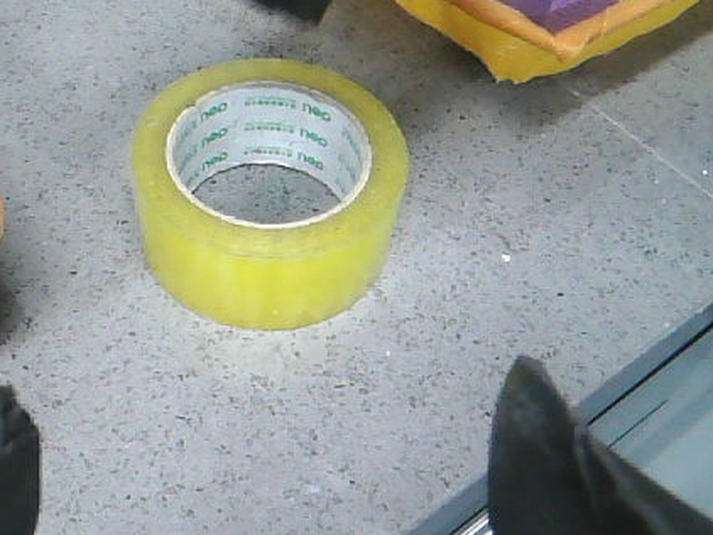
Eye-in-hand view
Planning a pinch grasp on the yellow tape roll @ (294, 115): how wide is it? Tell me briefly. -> The breadth of the yellow tape roll @ (294, 115) is about 10.1 cm.
